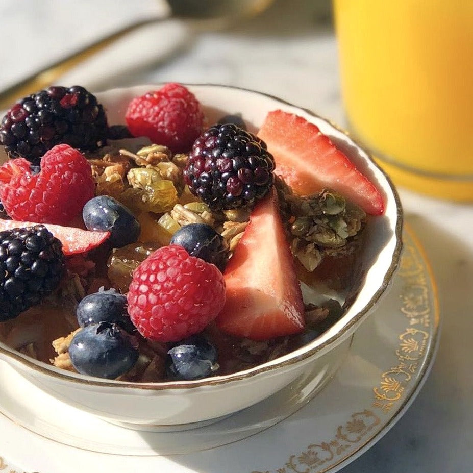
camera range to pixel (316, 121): 28.0 cm
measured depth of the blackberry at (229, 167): 24.6 cm
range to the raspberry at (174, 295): 22.5 cm
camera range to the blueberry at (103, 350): 22.4 cm
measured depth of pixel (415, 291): 29.4 cm
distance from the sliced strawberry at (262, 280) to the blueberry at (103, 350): 4.1 cm
